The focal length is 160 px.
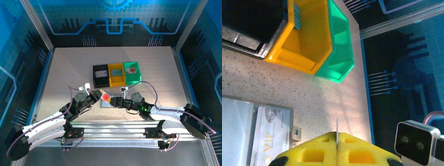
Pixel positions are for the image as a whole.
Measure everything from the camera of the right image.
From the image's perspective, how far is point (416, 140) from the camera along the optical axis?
0.577 feet

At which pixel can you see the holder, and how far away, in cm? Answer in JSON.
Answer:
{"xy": [227, 129], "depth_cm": 18.7}

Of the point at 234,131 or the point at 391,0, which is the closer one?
the point at 234,131

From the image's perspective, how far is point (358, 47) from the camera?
0.763 m

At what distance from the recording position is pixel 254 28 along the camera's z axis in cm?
23.0

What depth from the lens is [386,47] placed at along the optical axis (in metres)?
0.842

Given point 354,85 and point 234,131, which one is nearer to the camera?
point 234,131

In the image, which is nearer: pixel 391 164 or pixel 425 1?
pixel 391 164

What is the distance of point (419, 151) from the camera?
173mm

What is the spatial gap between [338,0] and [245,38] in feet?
1.854

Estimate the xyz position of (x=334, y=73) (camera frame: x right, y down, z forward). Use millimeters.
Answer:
(4, -24, 382)

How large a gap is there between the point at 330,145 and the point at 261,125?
0.609ft

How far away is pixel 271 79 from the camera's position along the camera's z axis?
10.46 inches

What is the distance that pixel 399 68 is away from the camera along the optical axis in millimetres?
777

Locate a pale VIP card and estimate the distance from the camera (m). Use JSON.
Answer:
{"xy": [267, 142], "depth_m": 0.227}

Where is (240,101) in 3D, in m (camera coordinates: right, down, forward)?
(-0.125, 0.025, 0.207)

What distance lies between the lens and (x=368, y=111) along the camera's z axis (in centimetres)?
74.5

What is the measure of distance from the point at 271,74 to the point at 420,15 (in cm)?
81.2

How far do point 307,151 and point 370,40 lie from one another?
91.1 centimetres
